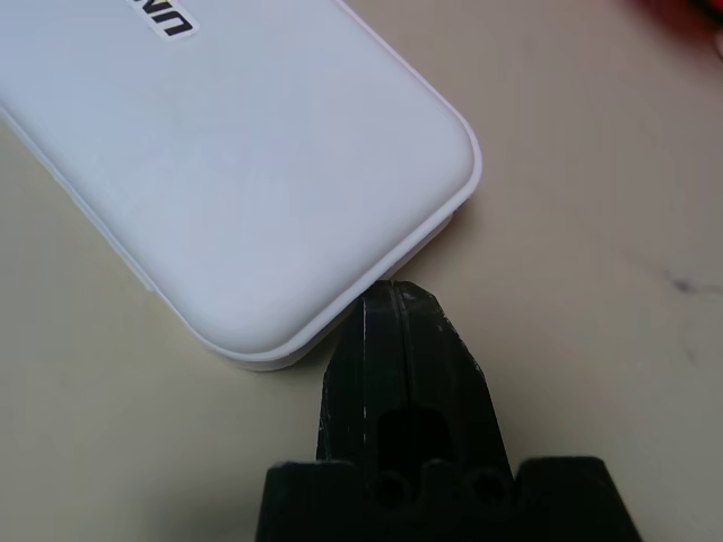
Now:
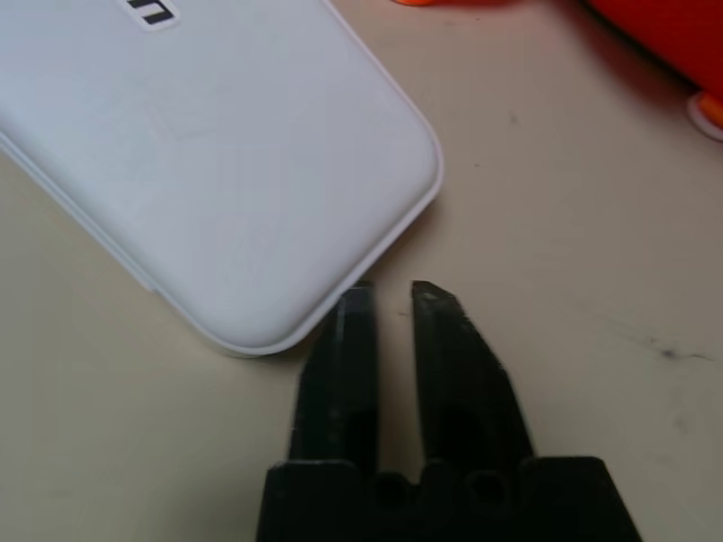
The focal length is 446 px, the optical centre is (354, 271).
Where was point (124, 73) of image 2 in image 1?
out of view
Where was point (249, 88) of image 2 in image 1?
out of view
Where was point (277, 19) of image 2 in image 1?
out of view
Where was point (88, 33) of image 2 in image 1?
out of view
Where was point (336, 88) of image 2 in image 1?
out of view
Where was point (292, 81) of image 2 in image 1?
out of view
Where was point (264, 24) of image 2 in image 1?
out of view
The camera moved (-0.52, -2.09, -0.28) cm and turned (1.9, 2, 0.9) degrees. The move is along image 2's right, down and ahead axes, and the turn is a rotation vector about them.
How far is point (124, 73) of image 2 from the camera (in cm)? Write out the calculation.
In image 1: out of view, so can't triangulate
Estimated depth ≈ 11.7 cm
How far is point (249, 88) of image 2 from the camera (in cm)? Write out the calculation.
In image 1: out of view, so can't triangulate
Estimated depth ≈ 12.6 cm
